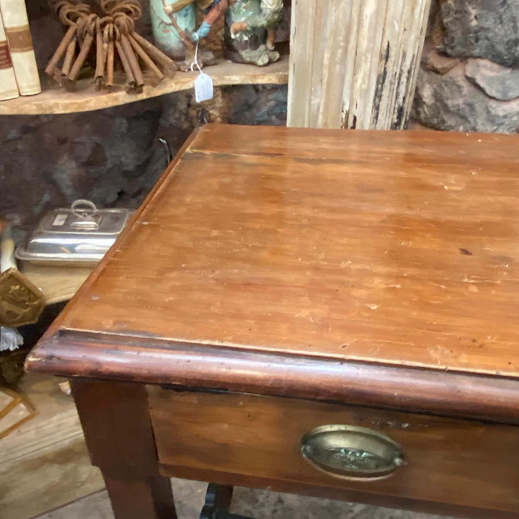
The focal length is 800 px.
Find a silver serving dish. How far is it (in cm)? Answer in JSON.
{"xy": [73, 235], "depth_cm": 161.4}
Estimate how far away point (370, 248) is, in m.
1.14
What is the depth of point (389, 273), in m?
1.09
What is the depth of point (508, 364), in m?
0.99
